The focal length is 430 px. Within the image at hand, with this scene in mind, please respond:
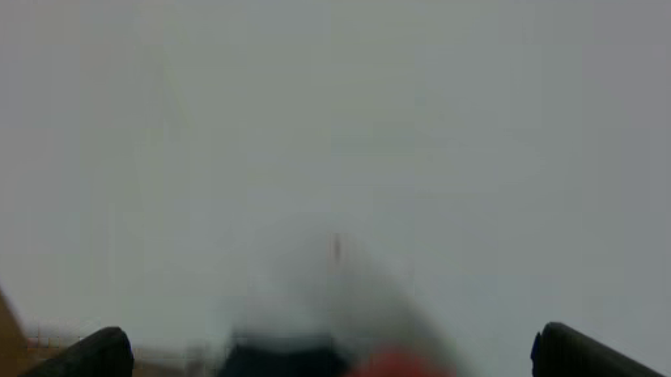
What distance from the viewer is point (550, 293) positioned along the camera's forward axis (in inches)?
11.69

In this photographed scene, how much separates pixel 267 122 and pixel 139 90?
0.10m

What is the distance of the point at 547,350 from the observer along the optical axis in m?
0.09

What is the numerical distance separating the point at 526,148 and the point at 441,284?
11.9 cm

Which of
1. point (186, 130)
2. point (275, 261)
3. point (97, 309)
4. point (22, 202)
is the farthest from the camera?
point (97, 309)

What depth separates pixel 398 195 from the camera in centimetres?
28.9

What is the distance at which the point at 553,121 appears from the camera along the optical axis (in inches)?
9.54

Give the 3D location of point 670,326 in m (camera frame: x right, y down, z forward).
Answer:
(0.229, 0.094, 0.286)

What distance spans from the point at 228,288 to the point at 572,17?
0.32 meters

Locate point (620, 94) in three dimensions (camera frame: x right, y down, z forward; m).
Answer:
(0.153, -0.050, 0.228)

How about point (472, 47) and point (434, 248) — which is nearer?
point (472, 47)

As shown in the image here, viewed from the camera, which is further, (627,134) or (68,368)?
(627,134)

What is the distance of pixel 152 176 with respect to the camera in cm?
33.3

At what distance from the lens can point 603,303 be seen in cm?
29.0

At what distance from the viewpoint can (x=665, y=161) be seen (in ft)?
0.78

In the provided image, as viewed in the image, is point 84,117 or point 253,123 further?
point 84,117

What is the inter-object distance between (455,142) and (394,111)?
1.65 inches

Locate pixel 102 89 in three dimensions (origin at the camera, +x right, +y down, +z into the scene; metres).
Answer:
(-0.168, -0.071, 0.306)

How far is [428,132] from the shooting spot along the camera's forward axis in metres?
0.26

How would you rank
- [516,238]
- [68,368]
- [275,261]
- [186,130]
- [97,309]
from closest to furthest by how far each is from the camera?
[68,368] < [516,238] < [186,130] < [275,261] < [97,309]

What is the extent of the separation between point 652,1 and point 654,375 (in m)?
0.21

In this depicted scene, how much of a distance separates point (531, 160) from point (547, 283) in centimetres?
9.6

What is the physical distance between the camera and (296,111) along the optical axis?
27.8cm
